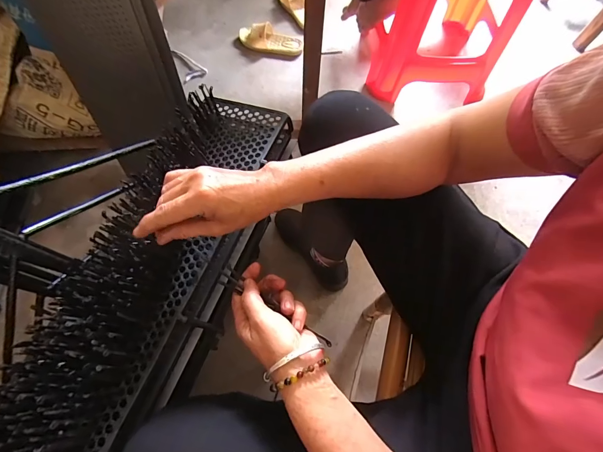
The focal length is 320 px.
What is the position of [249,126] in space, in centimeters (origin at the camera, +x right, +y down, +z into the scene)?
(-7.6, -14.6, 46.6)

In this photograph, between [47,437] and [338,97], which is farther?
[338,97]

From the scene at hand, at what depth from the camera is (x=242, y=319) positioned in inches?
12.92

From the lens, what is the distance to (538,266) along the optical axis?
0.26m

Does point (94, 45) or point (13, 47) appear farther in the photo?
point (13, 47)

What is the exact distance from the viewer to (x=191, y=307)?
1.239 ft

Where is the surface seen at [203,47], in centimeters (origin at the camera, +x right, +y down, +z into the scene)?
(-35.7, -65.2, 116.1)

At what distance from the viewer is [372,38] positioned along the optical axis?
1.08m

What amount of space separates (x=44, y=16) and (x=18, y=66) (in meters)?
0.34

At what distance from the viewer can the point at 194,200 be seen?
283mm

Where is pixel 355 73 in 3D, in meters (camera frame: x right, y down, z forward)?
(0.187, -0.531, 1.111)

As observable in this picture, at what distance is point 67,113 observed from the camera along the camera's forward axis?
2.488ft

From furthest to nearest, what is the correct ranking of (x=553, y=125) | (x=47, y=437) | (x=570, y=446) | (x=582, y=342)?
(x=47, y=437) → (x=553, y=125) → (x=582, y=342) → (x=570, y=446)

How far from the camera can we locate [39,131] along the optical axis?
824mm

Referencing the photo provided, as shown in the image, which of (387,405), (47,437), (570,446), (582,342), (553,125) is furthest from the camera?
(387,405)

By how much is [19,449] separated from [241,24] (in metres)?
1.35

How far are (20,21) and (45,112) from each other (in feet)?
0.70

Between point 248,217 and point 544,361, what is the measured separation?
0.27 m

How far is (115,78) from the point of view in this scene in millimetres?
569

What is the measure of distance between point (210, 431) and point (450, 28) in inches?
58.28

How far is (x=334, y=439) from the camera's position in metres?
0.27

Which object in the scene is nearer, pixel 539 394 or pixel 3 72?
pixel 539 394

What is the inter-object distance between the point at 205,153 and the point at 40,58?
474mm
